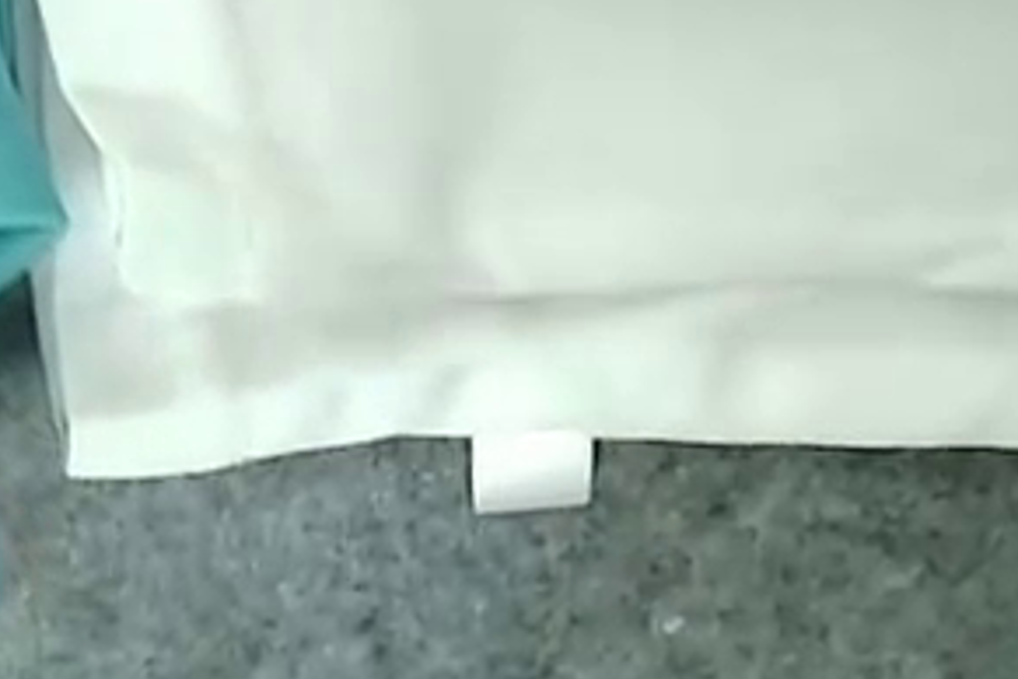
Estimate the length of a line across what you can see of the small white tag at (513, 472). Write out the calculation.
Physical span ≈ 1.4 cm
Edge pixels: (470, 472), (592, 472)
Span in pixels = 592 - 470 = 122 px
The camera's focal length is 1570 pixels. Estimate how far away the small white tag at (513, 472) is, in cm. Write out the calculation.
Depth = focal length * physical span / span in pixels = 1570 * 1.4 / 122 = 18.0 cm
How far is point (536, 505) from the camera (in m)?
0.188
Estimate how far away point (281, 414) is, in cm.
16.7
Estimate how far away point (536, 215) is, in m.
0.163
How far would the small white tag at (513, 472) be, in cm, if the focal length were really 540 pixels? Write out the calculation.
Depth = focal length * physical span / span in pixels = 540 * 1.4 / 122 = 6.2 cm
